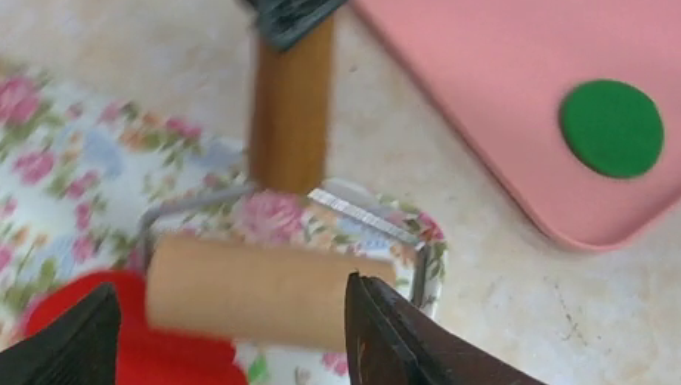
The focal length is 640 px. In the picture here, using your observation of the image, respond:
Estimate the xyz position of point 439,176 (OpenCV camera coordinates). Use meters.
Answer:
(0.052, -0.009, 0.359)

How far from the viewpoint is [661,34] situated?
431 millimetres

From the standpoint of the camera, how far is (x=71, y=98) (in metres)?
0.33

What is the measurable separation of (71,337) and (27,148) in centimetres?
24.3

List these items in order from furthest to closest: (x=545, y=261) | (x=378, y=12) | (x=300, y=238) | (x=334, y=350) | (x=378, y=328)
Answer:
1. (x=378, y=12)
2. (x=545, y=261)
3. (x=300, y=238)
4. (x=334, y=350)
5. (x=378, y=328)

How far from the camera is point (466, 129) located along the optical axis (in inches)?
14.25

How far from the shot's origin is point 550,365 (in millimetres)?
330

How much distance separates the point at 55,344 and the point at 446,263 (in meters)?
0.26

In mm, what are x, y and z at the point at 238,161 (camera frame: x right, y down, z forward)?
(-54, -16, 333)

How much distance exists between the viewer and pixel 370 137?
0.36 metres

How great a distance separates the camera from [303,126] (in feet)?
0.67

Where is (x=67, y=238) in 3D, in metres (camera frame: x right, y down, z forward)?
(-0.133, 0.022, 0.294)

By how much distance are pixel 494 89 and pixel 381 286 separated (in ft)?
0.89

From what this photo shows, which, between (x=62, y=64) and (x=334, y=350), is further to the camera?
(x=62, y=64)

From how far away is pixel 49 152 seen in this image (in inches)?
12.16

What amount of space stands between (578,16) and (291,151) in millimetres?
286

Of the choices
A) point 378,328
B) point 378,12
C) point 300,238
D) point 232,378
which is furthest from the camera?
point 378,12

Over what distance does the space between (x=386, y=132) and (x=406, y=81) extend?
1.44 inches

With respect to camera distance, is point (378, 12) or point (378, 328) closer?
point (378, 328)

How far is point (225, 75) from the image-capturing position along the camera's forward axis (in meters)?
0.35

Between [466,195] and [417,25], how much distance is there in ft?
0.36

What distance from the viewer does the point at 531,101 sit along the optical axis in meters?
0.39

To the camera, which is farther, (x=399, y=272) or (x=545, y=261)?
(x=545, y=261)
